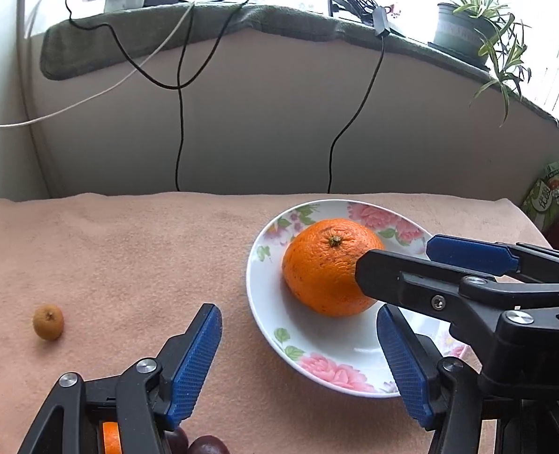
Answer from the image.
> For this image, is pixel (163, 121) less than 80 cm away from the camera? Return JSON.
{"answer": true}
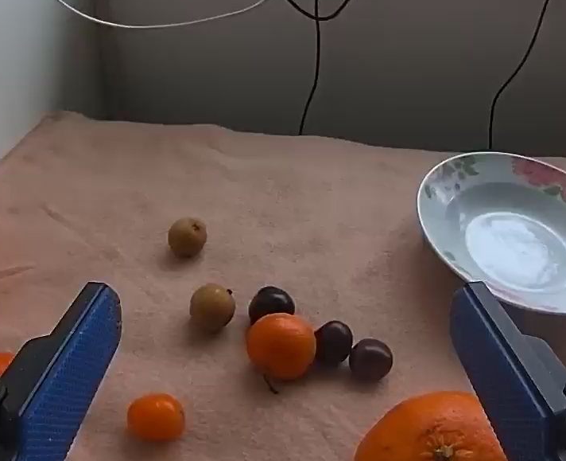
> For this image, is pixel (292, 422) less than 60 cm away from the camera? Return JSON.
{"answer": true}
